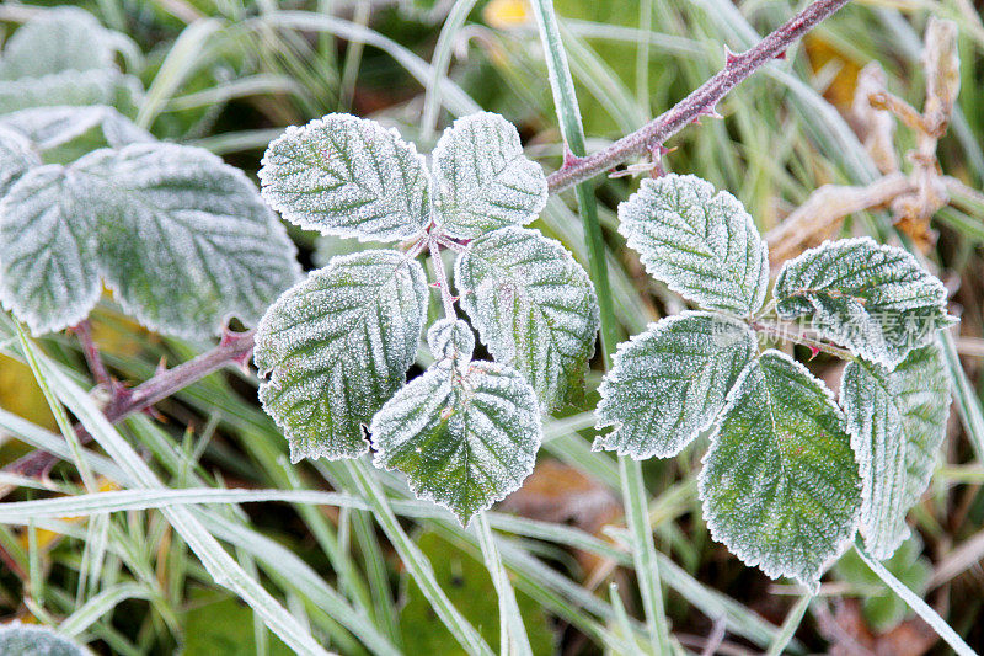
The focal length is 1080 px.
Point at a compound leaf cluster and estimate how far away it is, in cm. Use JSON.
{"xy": [385, 305], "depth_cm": 25.1}
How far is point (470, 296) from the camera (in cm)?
24.9
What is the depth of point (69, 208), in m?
0.289
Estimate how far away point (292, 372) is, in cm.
24.8
